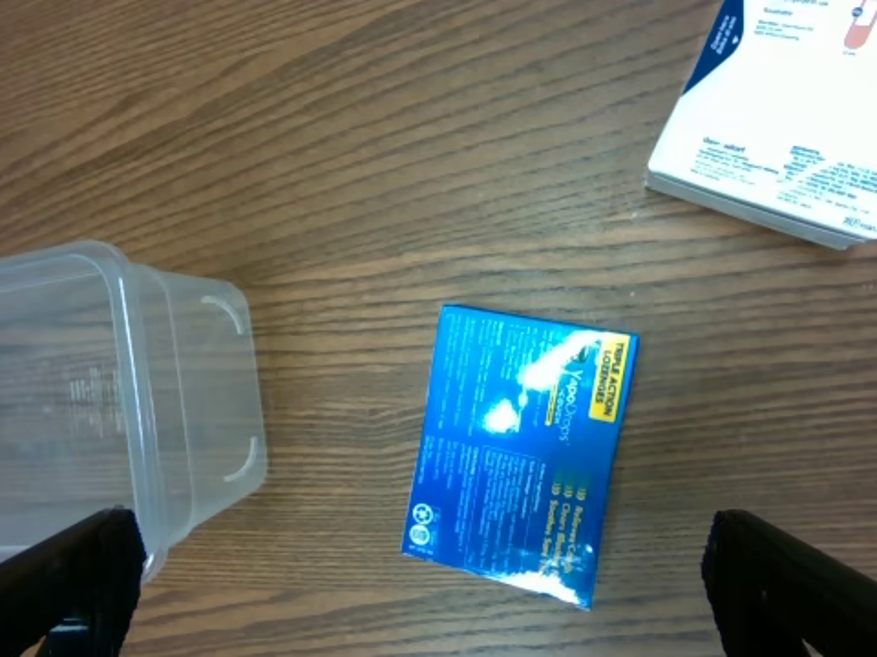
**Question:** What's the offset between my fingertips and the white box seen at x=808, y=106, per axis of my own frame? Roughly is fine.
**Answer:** Right by 13 cm, up by 6 cm, forward by 14 cm

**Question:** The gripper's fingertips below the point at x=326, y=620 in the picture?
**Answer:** No

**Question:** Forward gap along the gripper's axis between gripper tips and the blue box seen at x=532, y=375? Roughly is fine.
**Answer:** 14 cm

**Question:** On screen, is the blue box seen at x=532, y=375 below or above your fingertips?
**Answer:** Above

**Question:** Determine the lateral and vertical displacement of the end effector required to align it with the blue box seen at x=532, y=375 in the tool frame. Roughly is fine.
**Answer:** Right by 5 cm, down by 5 cm

